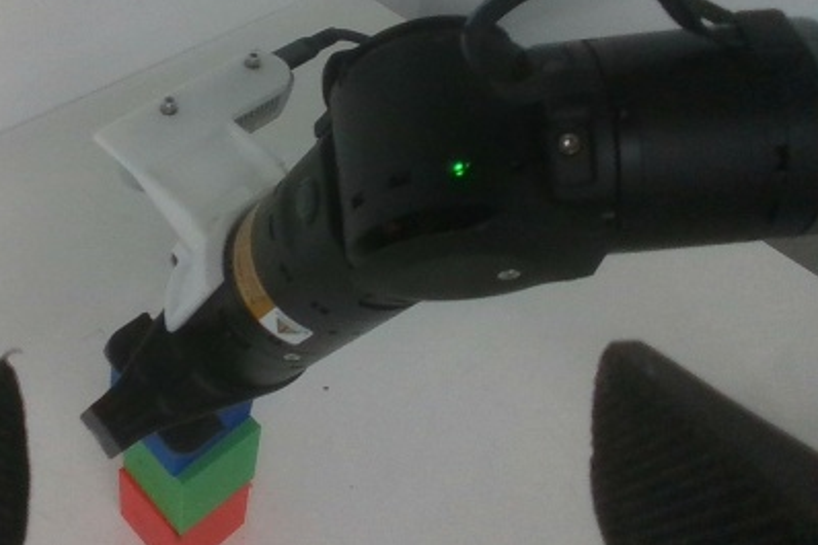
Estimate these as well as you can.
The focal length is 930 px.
(1) Tell me the horizontal and vertical moves to align the end effector with the green cube. No need to be exact.
Solution: 47 mm left / 231 mm down
(2) Work out how far the green cube is from the camera's viewpoint. No need to be exact.
Solution: 453 mm
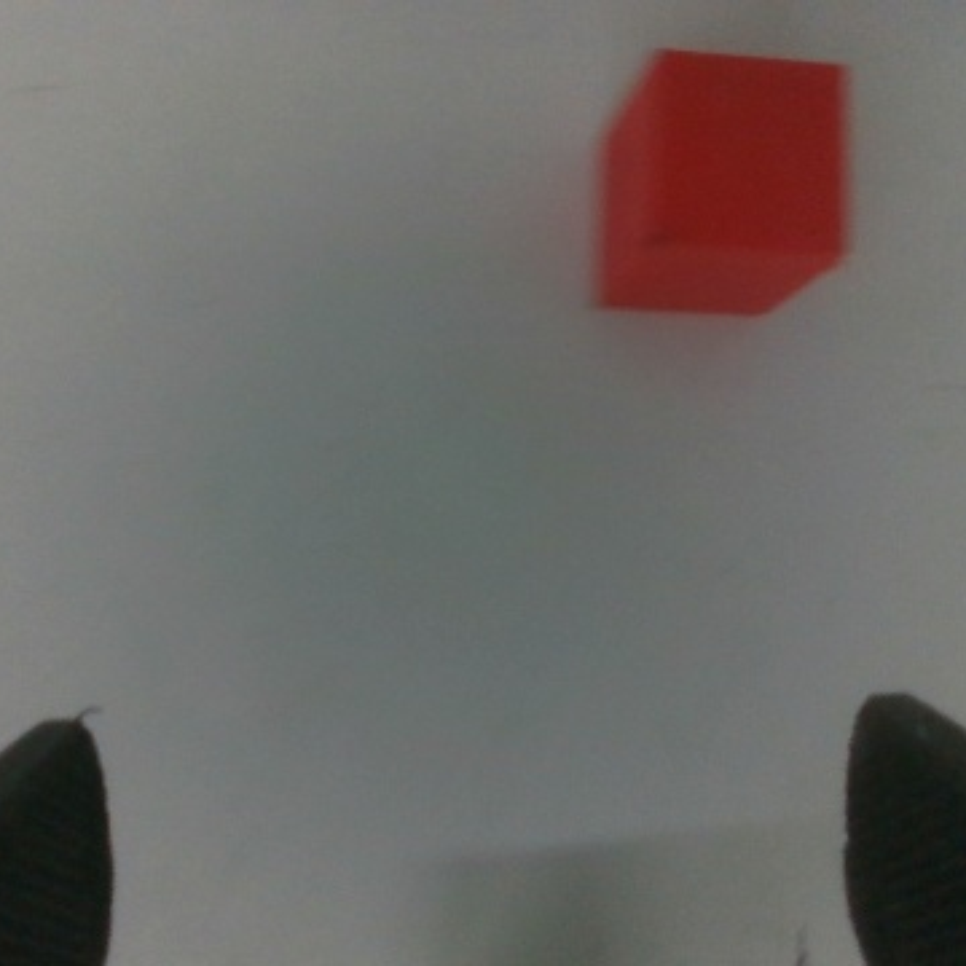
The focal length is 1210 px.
(3) Tell me the horizontal and vertical moves to align the end effector with the red cube. No need to be exact.
Solution: 64 mm right / 33 mm up
(4) Work out how far the red cube is from the camera's viewpoint. No need to be exact.
Solution: 291 mm
